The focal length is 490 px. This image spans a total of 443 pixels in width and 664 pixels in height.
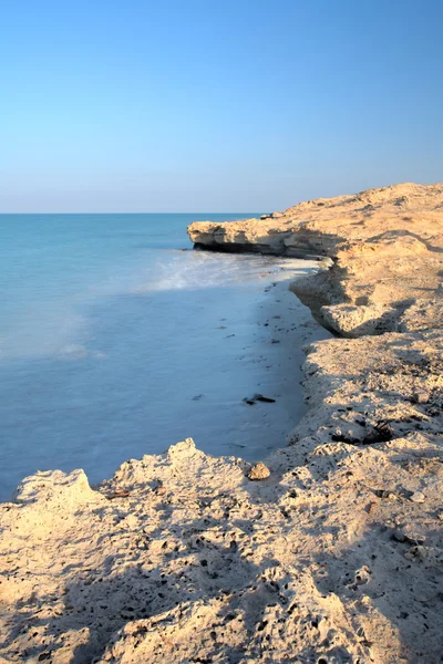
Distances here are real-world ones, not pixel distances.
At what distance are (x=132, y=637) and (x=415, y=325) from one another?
4.47 meters

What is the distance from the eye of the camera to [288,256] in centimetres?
2309

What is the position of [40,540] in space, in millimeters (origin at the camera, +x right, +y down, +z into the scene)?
(-823, 949, 2215)

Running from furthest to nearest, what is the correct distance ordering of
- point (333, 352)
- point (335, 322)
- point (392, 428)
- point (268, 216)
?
point (268, 216) > point (335, 322) > point (333, 352) > point (392, 428)

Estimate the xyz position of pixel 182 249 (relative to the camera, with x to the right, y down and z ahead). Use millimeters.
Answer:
(-2498, -5243, 30953)

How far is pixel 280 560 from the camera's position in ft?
6.88

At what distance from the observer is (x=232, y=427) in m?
5.08

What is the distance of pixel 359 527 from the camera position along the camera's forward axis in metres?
2.32

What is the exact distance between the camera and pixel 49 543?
220cm

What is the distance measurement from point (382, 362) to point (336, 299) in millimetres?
2652

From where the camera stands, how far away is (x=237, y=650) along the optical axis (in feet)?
5.35

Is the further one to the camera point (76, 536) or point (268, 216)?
point (268, 216)

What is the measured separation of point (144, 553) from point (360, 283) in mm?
5493

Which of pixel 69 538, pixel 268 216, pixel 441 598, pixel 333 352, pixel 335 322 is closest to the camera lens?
pixel 441 598

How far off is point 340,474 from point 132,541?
118 centimetres

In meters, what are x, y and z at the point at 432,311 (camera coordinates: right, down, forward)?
(2.42, -0.24, 5.59)

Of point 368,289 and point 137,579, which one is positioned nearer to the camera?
point 137,579

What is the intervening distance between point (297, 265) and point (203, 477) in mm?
17380

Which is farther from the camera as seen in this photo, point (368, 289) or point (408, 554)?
point (368, 289)

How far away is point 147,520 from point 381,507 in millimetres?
1167

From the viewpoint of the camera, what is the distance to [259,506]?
2.51 meters

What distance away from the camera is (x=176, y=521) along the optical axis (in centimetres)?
240

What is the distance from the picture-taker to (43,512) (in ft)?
7.68
